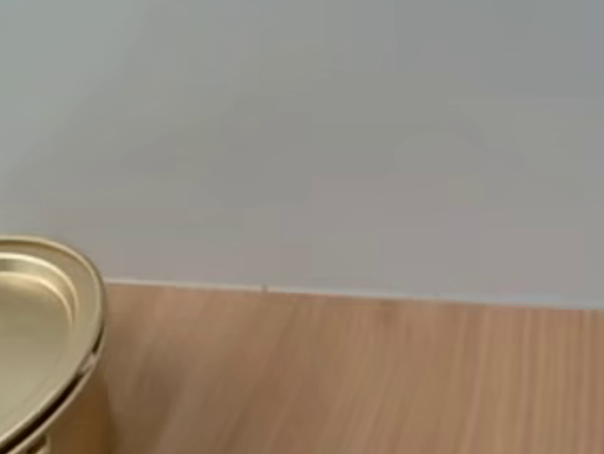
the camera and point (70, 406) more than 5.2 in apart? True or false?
true
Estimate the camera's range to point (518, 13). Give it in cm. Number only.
32.7
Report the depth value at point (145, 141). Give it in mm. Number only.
425
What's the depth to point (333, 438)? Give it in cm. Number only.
35.5
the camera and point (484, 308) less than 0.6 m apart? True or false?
true
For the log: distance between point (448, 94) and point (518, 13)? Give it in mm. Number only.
45
